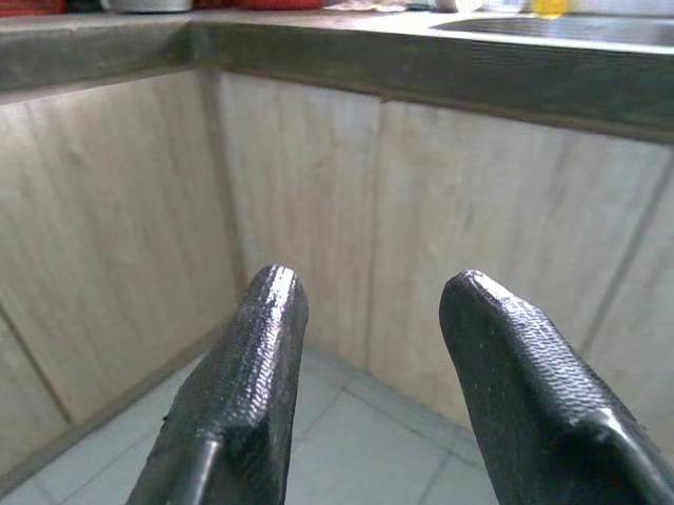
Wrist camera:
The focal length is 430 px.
Q1. I need to know which of point (279, 164) and point (353, 366) is farther from the camera.
A1. Point (353, 366).

Q2. Depth estimate for point (274, 182), please. In centimeters, please. Round it.
A2. 92 cm.

Q3. How far off is point (136, 354) from whoever took this picture, in centimeters? Round it.
A3. 96 cm.

Q4. In this picture, how far from the camera is point (397, 328), in centimeters? Round it.
A4. 89 cm.

Q5. Give the depth of point (17, 299) relative to the camera. In centimeters, please. Round it.
A5. 74 cm.

Q6. depth of point (442, 421)
In centimeters, please. Round it.
A6. 94 cm.

